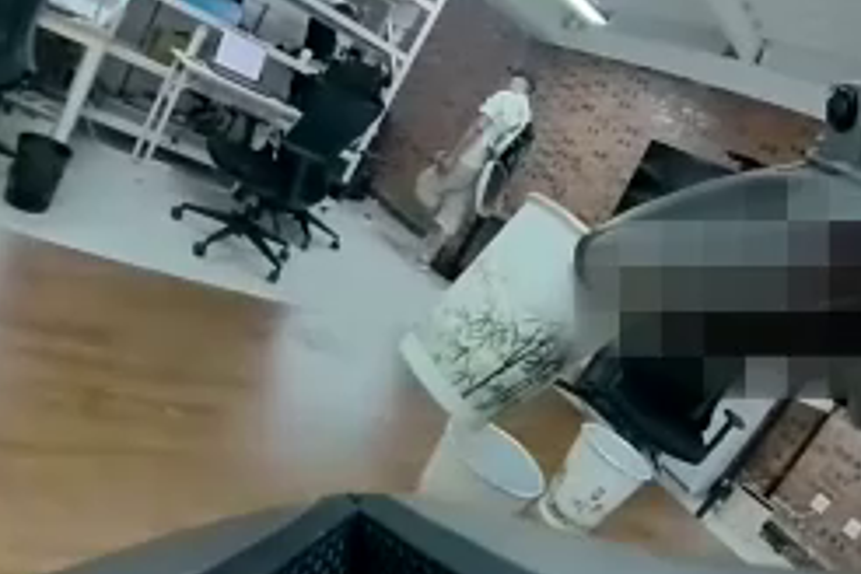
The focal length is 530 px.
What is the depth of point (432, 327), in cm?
21.3
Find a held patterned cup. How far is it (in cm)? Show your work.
Position in the image: (505, 323)
Opposite edges: (462, 271), (566, 364)
Apparent size = sqrt((566 - 462)^2 + (364 - 271)^2) = 140 px
Real size ≈ 5.5 cm
Depth = focal length * real size / apparent size = 530 * 5.5 / 140 = 20.8 cm
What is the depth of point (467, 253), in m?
4.679
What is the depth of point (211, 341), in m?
0.439
